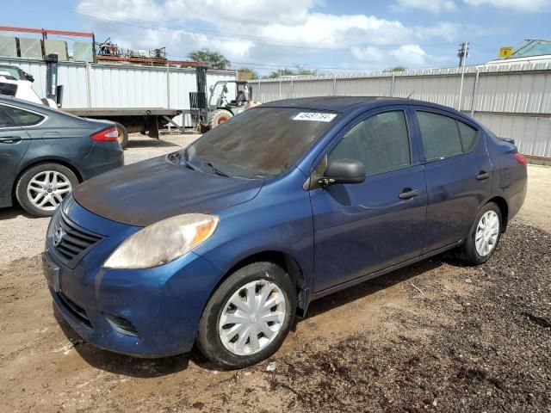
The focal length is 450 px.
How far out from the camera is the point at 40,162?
18.9 ft

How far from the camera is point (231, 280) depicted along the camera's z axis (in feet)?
8.52

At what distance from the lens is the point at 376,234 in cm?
333

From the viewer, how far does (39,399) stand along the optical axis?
2521 millimetres

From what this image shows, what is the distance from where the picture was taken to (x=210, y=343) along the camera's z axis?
262cm

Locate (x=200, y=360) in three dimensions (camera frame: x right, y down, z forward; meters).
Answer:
(-0.48, 0.98, 2.90)

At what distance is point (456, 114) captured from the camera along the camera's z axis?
4246 mm

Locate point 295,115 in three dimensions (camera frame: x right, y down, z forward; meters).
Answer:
(0.16, -0.72, 3.58)

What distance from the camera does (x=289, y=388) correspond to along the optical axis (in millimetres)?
2648

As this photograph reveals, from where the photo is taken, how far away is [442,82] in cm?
1502

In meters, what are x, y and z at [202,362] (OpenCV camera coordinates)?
(-0.46, 0.99, 2.87)

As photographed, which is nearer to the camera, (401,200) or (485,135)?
(401,200)

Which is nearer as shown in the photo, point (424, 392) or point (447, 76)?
point (424, 392)

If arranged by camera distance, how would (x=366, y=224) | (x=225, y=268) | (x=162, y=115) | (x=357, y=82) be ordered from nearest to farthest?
(x=225, y=268) → (x=366, y=224) → (x=162, y=115) → (x=357, y=82)

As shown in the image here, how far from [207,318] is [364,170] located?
137 centimetres

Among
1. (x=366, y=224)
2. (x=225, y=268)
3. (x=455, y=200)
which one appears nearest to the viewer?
(x=225, y=268)

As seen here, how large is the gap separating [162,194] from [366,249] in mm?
1492

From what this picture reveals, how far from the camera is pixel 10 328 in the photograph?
10.7 feet

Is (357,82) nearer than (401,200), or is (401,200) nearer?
(401,200)

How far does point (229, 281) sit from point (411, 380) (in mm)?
1264

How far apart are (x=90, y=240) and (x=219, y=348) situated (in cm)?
97

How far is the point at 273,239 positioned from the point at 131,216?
0.83m

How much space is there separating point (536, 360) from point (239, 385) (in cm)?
196
